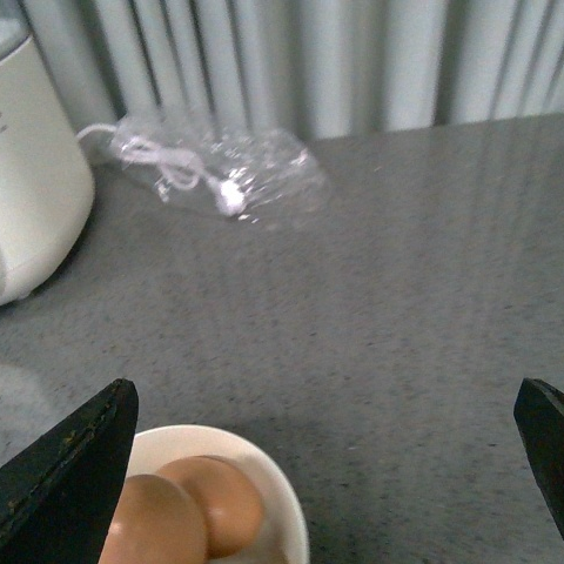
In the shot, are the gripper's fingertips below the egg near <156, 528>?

No.

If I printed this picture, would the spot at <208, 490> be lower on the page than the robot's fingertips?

Yes.

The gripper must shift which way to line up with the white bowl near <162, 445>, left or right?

Left.

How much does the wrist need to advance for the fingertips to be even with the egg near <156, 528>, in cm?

About 2.1 cm.

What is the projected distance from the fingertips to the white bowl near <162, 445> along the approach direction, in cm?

About 7.6 cm.

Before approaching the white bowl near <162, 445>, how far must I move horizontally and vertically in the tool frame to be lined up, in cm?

6.3 cm left, 10.3 cm down.

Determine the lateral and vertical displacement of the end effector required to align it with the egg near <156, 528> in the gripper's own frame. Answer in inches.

2.0 in left, 3.2 in down.

